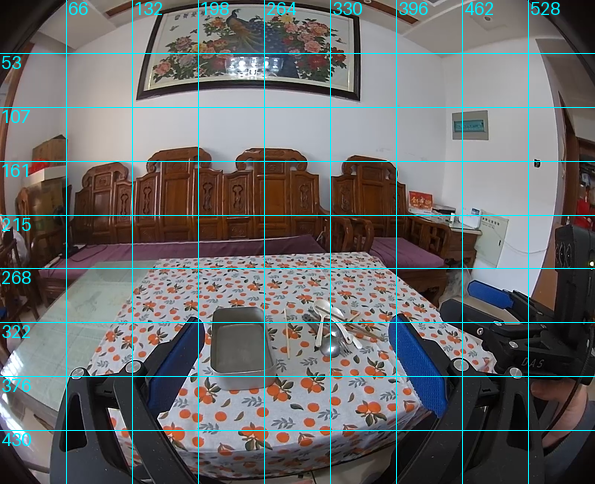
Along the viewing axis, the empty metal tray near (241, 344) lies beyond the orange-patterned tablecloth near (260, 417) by 0.17m.
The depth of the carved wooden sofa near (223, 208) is 1.55m.
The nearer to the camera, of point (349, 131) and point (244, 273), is point (244, 273).
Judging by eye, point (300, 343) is 0.51m from the camera.
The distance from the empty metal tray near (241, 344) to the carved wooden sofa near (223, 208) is 1.25m.
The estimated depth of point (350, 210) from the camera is 1.75m.
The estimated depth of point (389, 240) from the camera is 1.67m.
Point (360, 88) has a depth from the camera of 1.51m.
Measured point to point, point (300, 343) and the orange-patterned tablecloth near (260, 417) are 0.22m apart.
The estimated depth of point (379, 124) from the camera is 1.66m.
